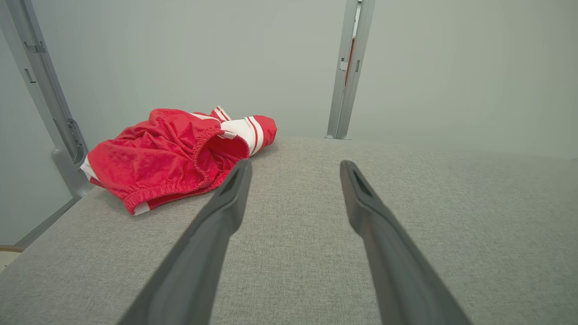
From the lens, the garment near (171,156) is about 29.4 cm away.
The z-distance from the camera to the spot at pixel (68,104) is 80.5 cm.
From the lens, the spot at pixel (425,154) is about 44.3 cm away.
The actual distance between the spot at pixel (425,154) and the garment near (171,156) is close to 45.8 cm.
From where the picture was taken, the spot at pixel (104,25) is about 66.5 cm away.
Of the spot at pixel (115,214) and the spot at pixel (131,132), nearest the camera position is the spot at pixel (115,214).
